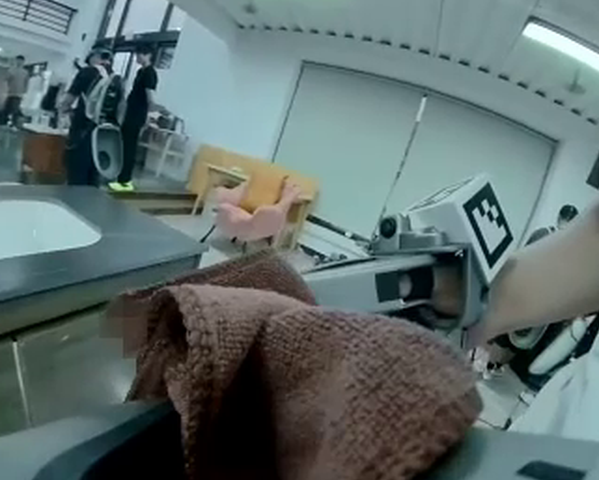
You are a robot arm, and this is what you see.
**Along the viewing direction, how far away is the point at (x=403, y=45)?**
3.19 m

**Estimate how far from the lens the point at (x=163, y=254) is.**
0.48 m

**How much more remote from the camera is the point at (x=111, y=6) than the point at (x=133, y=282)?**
3.55 m

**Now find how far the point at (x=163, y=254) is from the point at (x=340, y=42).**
4.13 m

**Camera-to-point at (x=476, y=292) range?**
0.22 m

